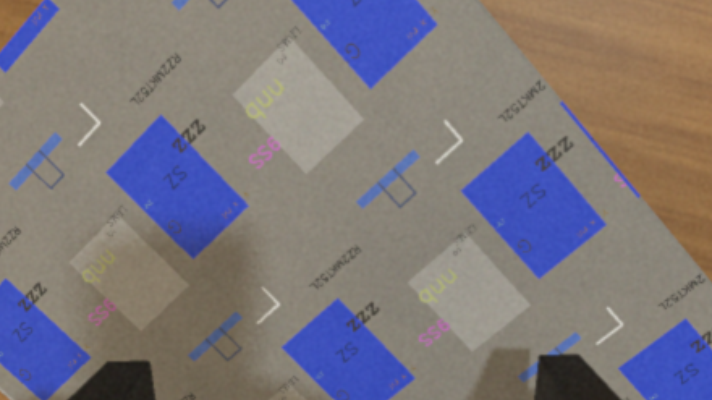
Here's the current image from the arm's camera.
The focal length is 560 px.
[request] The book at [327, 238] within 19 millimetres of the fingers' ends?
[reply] nope
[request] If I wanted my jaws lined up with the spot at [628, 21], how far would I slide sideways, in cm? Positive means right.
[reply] 7.5
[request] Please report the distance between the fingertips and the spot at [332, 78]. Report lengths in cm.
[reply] 7.4
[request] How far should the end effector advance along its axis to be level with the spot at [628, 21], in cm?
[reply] 4.7
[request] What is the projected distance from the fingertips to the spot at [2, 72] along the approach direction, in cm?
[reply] 4.0
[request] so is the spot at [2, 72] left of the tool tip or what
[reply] yep
